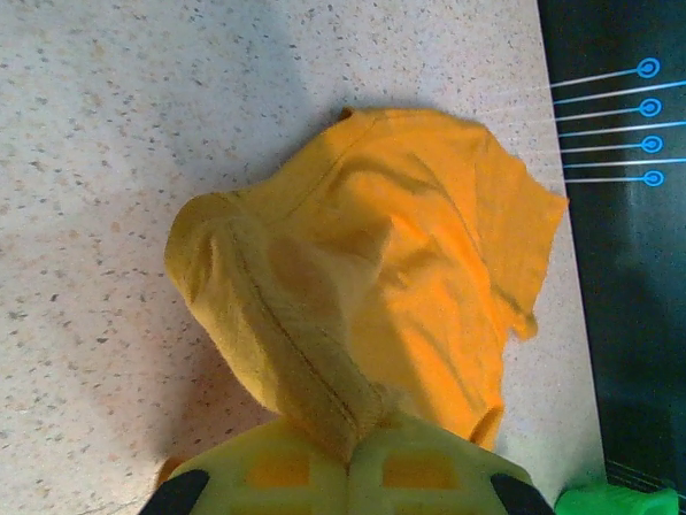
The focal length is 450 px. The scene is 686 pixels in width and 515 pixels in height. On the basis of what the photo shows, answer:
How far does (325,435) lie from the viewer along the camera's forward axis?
0.242ft

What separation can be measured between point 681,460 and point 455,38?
25.95 inches

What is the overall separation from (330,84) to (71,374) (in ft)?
0.69

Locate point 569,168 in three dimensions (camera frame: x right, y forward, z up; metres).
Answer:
(0.255, 0.502, 0.100)

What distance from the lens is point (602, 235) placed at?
519 mm

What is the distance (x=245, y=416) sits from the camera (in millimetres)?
261

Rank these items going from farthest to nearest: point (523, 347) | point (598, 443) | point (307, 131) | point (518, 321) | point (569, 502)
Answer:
point (598, 443) → point (569, 502) → point (523, 347) → point (518, 321) → point (307, 131)

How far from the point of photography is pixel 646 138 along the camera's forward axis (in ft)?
1.43

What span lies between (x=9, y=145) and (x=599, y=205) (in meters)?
0.53

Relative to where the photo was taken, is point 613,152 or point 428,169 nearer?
point 428,169

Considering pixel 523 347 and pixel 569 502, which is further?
pixel 569 502

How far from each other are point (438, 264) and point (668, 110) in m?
0.27

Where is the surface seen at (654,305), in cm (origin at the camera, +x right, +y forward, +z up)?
(36.9, 52.4, -5.6)

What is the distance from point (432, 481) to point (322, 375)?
1.10 inches

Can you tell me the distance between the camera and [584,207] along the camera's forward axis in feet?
1.69

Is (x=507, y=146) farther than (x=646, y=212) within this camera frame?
No

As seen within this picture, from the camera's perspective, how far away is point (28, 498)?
193mm

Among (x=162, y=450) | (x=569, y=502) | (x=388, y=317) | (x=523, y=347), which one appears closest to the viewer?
(x=162, y=450)

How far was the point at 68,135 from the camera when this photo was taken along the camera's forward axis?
0.19 meters

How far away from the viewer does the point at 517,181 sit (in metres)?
0.43

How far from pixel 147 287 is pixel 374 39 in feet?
0.70

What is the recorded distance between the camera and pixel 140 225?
0.21m

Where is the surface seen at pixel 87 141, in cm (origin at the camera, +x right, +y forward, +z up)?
(-11.1, 19.4, 5.0)
